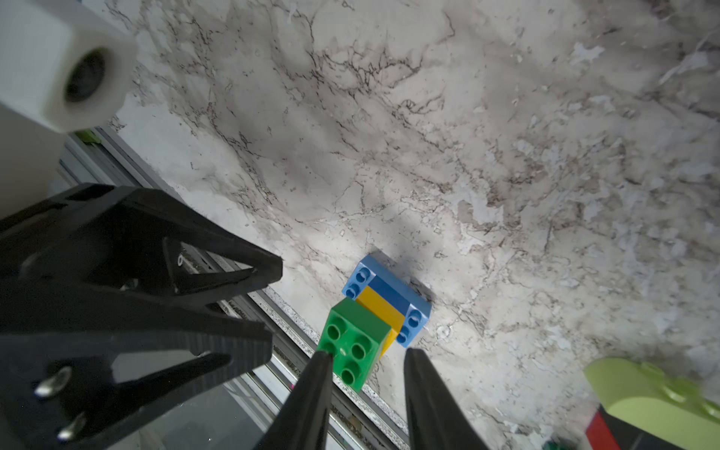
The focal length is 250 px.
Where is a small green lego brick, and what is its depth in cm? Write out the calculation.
Position in the image: (356, 332)
Edges: (324, 328), (378, 359)
Size in the image = √((378 − 324)² + (359 − 328)²) = 62 px
Real size ≈ 3.0 cm
Depth = focal length × real size / size in the image = 250 × 3.0 / 62 = 12.1 cm
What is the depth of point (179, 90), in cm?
26.2
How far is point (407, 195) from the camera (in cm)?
19.2
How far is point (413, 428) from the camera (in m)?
0.084
